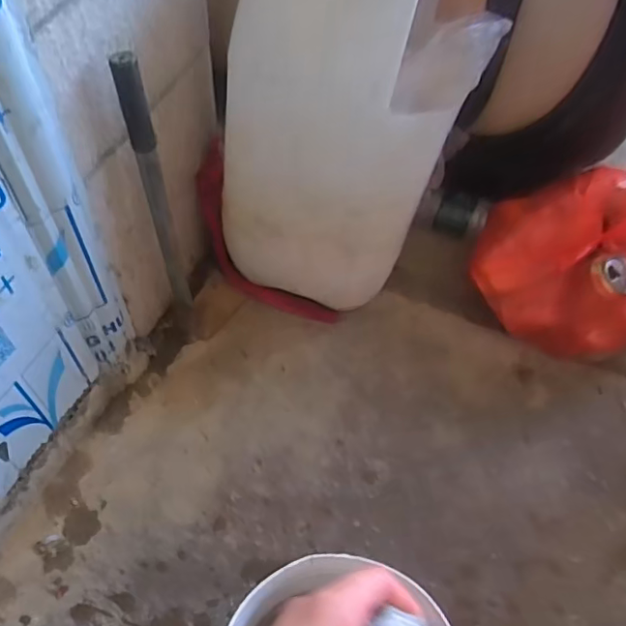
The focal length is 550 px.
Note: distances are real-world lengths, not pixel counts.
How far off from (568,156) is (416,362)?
389mm

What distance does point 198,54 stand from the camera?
0.773 meters

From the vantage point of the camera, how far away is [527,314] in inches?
33.97

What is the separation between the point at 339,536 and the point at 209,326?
378 millimetres

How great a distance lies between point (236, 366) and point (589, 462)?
51.9cm

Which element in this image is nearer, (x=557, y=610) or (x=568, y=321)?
(x=557, y=610)

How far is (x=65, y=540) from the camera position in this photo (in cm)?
64.1

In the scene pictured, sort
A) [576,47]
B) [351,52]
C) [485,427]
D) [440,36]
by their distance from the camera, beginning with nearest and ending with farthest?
1. [351,52]
2. [440,36]
3. [485,427]
4. [576,47]

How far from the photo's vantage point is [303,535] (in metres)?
0.680

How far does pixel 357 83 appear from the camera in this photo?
2.118 feet

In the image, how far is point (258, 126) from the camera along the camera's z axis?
0.701m

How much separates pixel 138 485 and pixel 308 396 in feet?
0.908

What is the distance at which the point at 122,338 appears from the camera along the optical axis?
74.8 centimetres

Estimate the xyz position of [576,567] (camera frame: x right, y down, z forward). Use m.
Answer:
(0.325, 0.323, 0.686)

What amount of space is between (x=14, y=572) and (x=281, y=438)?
1.299 feet

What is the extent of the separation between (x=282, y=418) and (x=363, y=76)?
1.379 feet

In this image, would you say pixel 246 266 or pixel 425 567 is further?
pixel 246 266

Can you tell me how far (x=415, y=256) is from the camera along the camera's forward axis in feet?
3.302

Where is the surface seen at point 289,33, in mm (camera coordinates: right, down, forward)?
(-32, -278, 653)

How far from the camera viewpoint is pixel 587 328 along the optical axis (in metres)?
0.834

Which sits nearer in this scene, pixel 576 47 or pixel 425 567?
pixel 425 567

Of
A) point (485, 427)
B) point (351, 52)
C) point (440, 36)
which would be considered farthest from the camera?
point (485, 427)

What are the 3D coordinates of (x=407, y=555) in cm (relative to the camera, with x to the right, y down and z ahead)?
(12.1, 31.6, 68.1)
